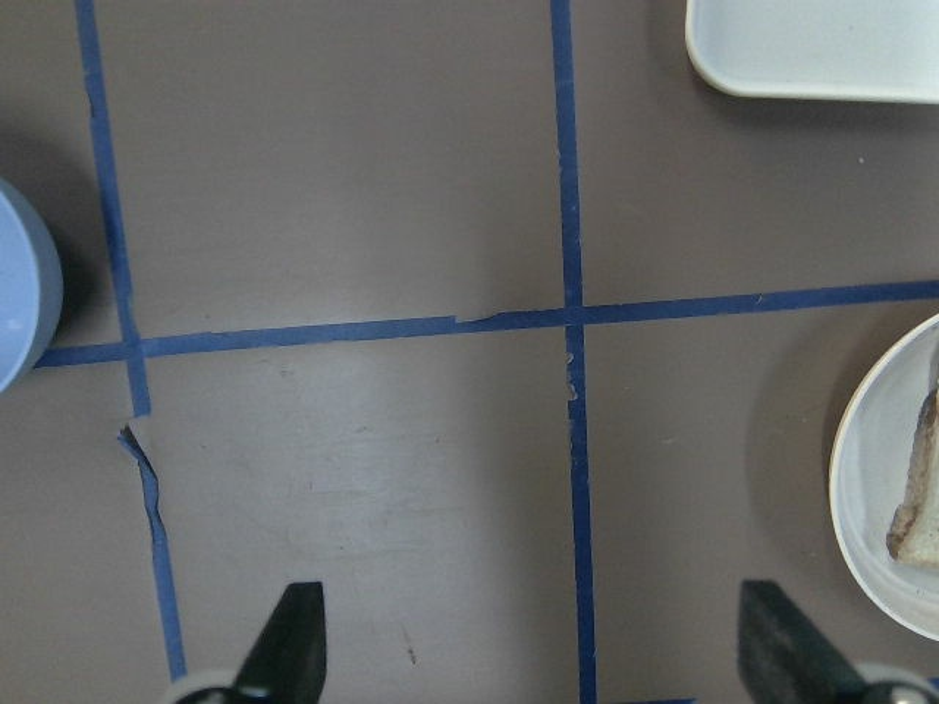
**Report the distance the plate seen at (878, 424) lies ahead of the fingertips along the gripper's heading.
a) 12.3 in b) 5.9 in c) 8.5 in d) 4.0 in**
c

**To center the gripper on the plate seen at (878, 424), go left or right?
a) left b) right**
b

